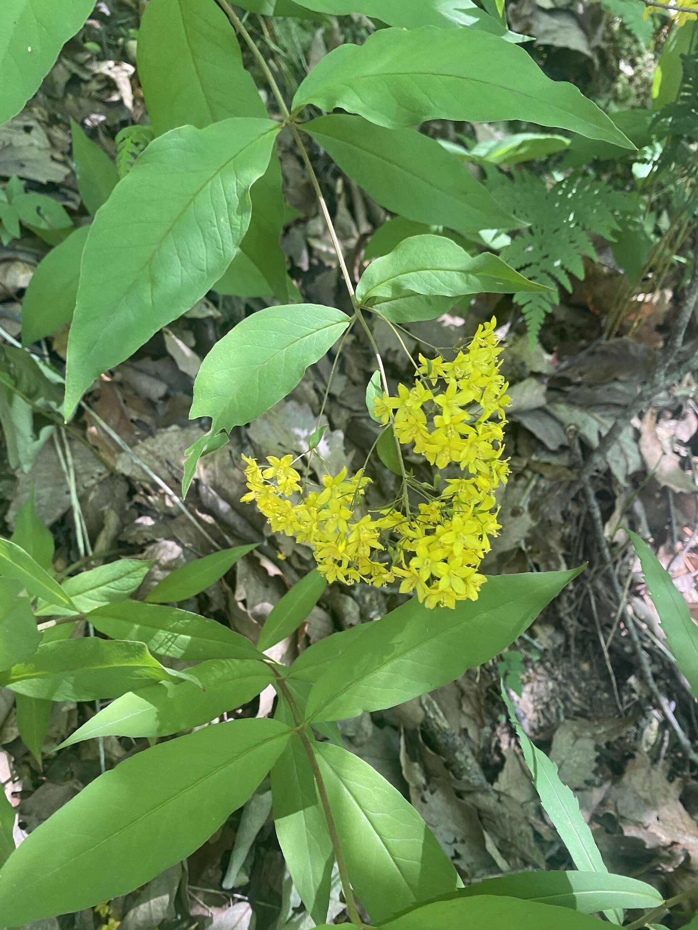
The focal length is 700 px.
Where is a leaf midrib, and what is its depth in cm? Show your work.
Position in the image: (163, 803)
Edges: (25, 887), (286, 729)
Span in the image = √((286 - 25)² + (887 - 729)²) = 305 px
Real span ≈ 8.6 cm
Depth = focal length × real span / span in the image = 700 × 8.6 / 305 = 19.7 cm
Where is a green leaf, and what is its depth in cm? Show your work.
Position in the image: (447, 82)
Edges: (316, 68), (623, 135)
Span in the image = √((623 - 316)² + (135 - 68)²) = 314 px
Real span ≈ 10.1 cm
Depth = focal length × real span / span in the image = 700 × 10.1 / 314 = 22.5 cm
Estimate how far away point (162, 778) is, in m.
0.215
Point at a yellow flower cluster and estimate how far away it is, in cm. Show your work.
Position in the image: (401, 529)
Edges: (323, 574), (505, 390)
Span in the image = √((505 - 323)² + (574 - 390)²) = 259 px
Real span ≈ 8.8 cm
Depth = focal length × real span / span in the image = 700 × 8.8 / 259 = 23.8 cm
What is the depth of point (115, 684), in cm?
24.3
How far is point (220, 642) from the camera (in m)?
0.275
